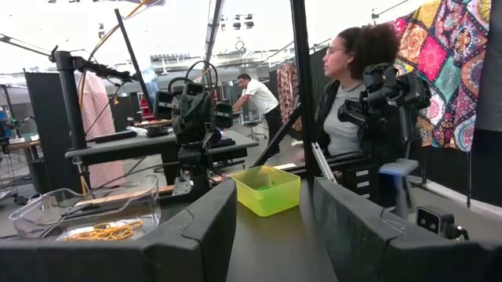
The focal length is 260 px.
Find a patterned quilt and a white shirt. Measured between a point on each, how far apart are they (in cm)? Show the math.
Patterned quilt: at (441, 31), depth ~ 209.6 cm
White shirt: at (262, 97), depth ~ 455.2 cm
Offset across the image ~ 141.6 cm
Depth offset = 455.2 - 209.6 = 245.6 cm
Total distance = sqrt(offset across the image**2 + depth offset**2) = sqrt(141.6**2 + 245.6**2) = 283.5 cm
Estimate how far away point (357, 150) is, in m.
0.94
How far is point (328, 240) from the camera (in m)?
0.09
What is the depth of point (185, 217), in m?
0.07
